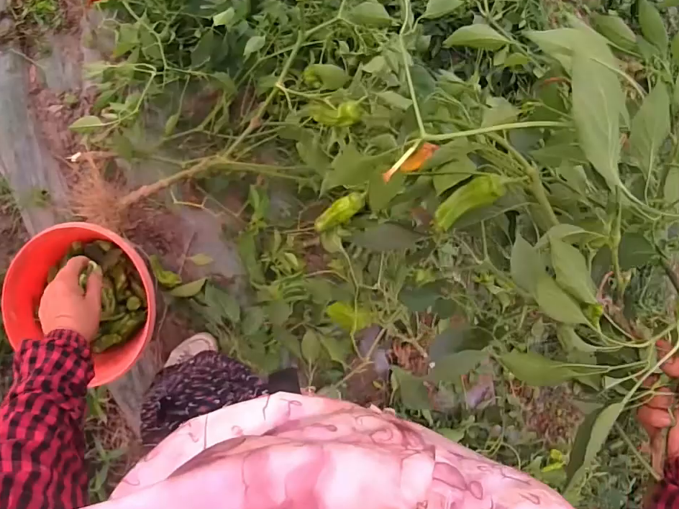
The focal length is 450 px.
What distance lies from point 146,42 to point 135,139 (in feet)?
0.838

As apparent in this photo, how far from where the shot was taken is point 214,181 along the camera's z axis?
3.677ft

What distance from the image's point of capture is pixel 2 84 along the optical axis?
2.896 feet

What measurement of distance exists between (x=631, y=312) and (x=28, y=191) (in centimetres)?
122.9

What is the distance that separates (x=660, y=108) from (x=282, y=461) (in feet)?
1.334

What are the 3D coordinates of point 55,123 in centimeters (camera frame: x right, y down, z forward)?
(-78.2, -37.1, 101.1)

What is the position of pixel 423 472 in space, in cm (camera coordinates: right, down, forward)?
(4.5, 11.4, 21.0)

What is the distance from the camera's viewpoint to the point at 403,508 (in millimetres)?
190

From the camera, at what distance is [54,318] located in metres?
0.407

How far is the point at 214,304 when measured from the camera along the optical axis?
2.214 ft

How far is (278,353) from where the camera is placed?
1.133m

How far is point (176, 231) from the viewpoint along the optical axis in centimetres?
110.1

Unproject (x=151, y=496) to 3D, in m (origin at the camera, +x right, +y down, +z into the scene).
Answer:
(-0.089, 0.116, 0.176)

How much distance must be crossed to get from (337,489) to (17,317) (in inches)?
29.95

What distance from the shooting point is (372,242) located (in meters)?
0.672

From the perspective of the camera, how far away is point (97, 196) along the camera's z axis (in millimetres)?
855
